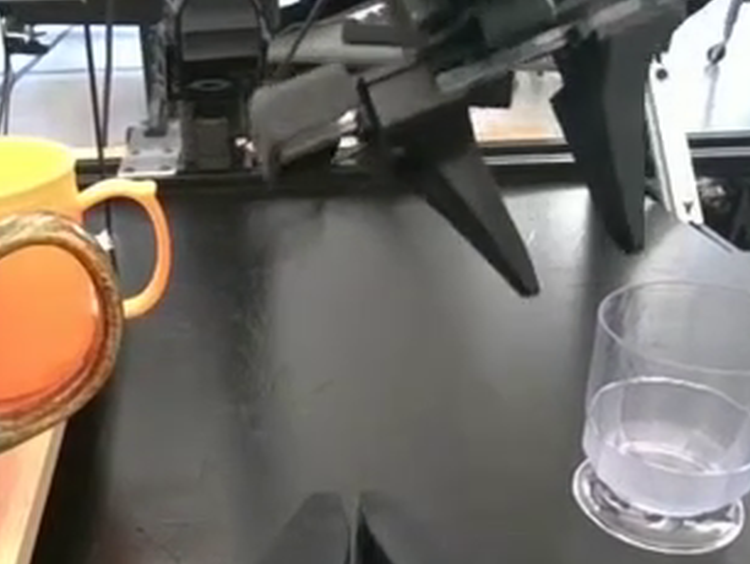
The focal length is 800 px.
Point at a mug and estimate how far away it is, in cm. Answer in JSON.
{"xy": [35, 275], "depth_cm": 29.0}
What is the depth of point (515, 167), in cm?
67.4
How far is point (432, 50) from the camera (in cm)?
26.8
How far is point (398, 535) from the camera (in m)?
0.09
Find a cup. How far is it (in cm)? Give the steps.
Position in the image: (704, 349)
Edge pixels: (706, 551), (743, 293)
Apparent size = sqrt((743 - 706)^2 + (551 - 293)^2) = 261 px
Physical size: about 10.2 cm
Distance from the camera = focal length * physical size / apparent size = 800 * 10.2 / 261 = 31.3 cm
